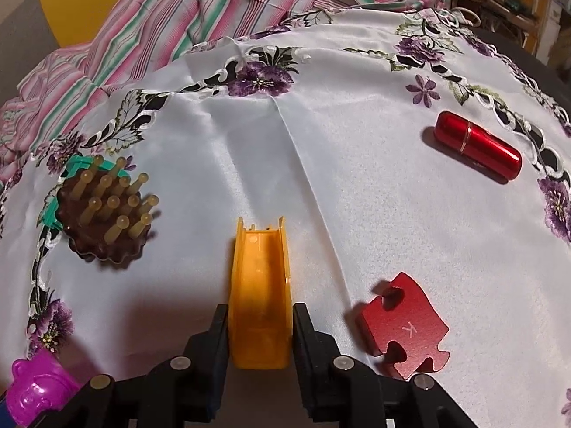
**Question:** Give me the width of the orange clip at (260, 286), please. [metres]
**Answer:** 0.025 metres

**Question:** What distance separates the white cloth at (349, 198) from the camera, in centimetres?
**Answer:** 14.3 centimetres

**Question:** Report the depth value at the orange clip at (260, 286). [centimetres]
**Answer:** 11.2 centimetres

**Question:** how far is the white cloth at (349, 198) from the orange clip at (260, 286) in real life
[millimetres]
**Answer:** 73 millimetres

